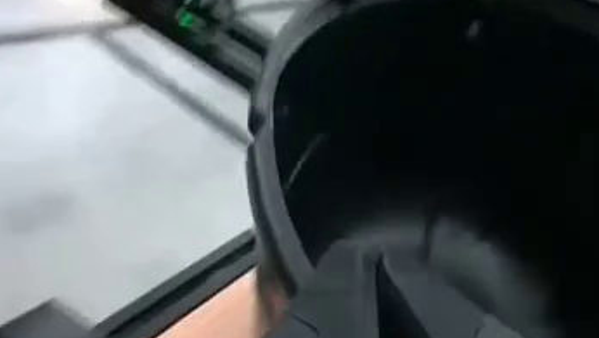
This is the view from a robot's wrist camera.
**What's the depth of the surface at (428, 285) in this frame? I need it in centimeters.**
8 centimeters

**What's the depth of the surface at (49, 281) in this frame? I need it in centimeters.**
122 centimeters

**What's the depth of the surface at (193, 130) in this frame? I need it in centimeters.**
184 centimeters

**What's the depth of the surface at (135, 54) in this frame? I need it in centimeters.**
213 centimeters

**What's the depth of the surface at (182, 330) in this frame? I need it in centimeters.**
21 centimeters

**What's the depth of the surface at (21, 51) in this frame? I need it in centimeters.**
192 centimeters

